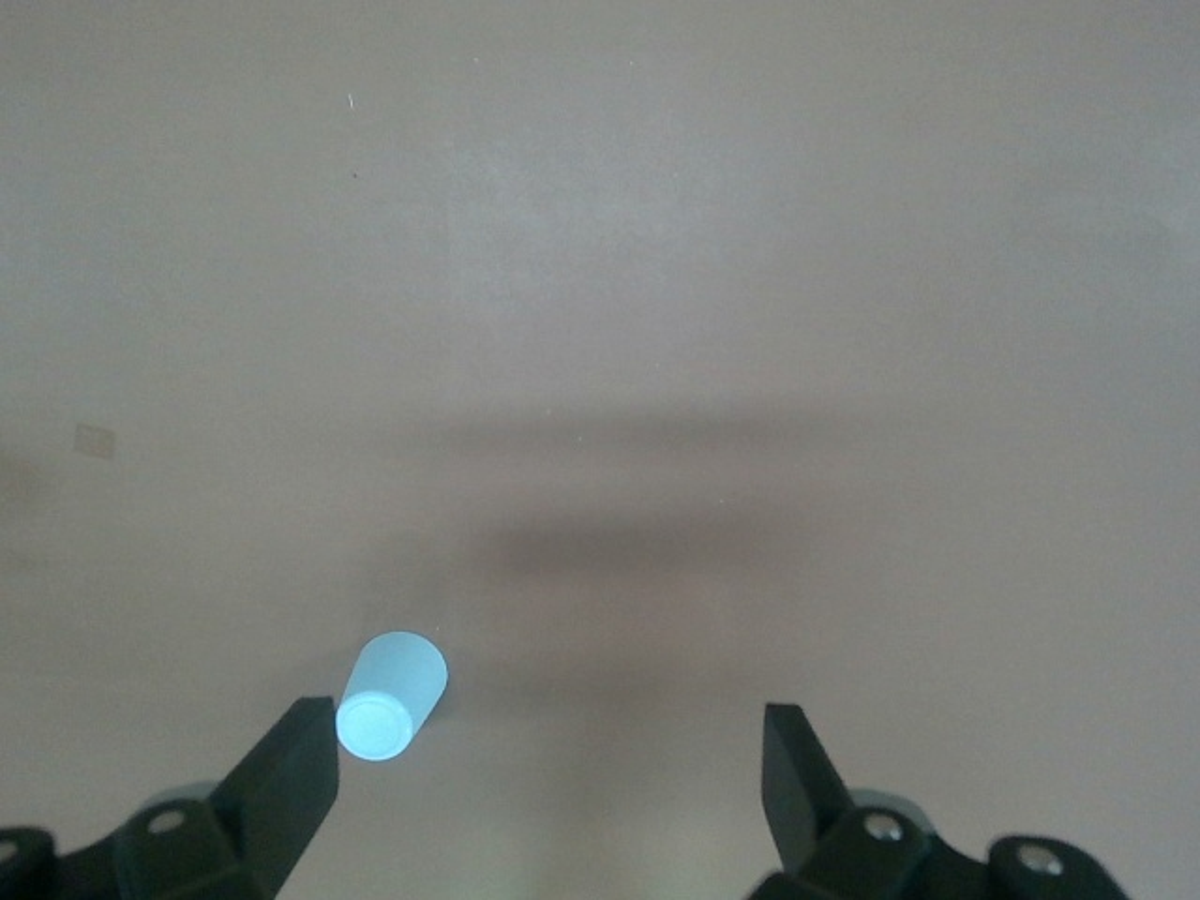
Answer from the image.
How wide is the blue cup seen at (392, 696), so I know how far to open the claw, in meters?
roughly 0.067 meters
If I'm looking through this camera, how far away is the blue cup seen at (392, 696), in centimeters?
roughly 51.6 centimeters
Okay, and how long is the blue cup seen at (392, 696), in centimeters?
roughly 10.3 centimeters
